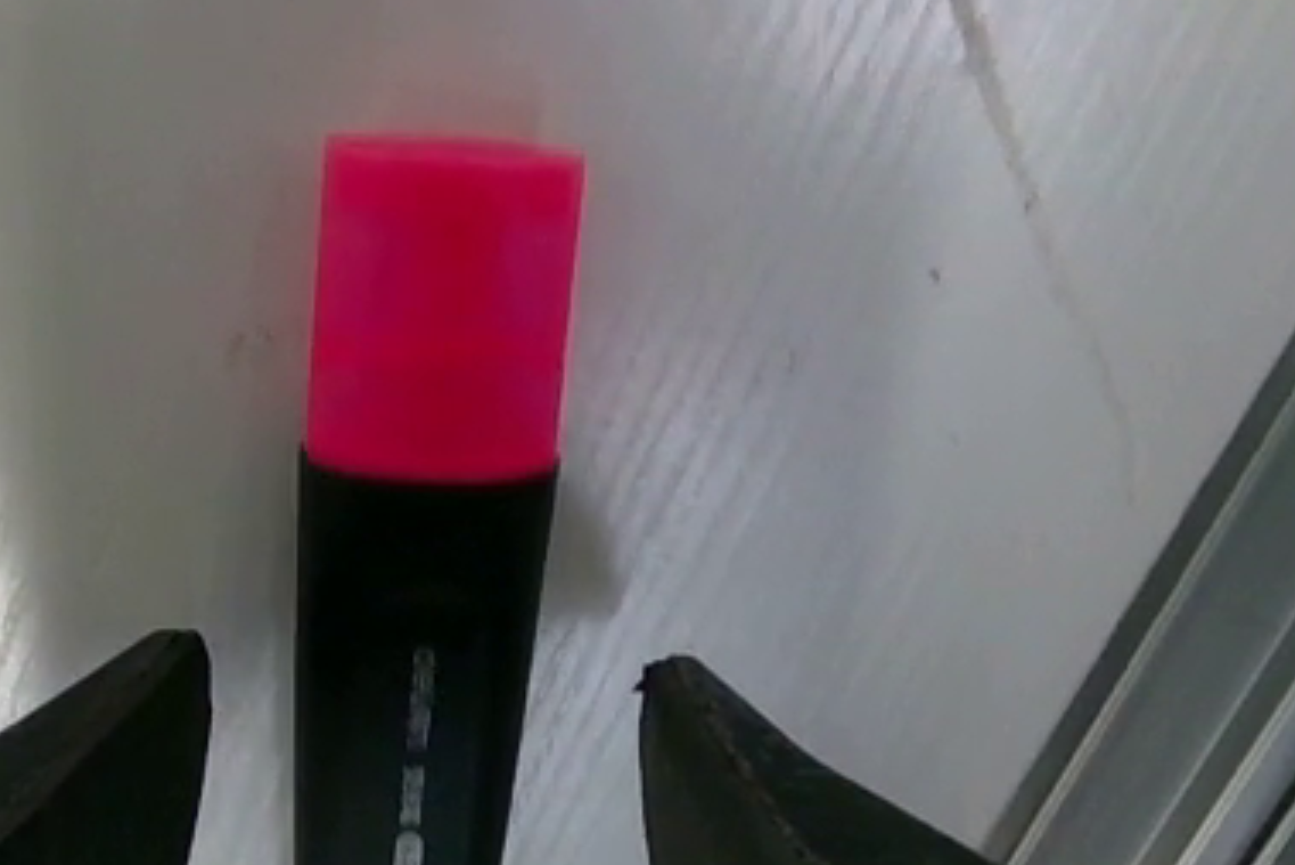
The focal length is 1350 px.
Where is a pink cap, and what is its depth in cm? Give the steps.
Position in the image: (445, 234)
Opposite edges: (433, 479), (455, 141)
Span in the image = sqrt((455 - 433)^2 + (479 - 141)^2) = 339 px
Physical span: about 3.3 cm
Depth = focal length * physical span / span in the image = 1350 * 3.3 / 339 = 13.1 cm
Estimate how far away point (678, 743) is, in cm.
11.8
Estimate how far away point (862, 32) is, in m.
0.143
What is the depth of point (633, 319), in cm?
15.1
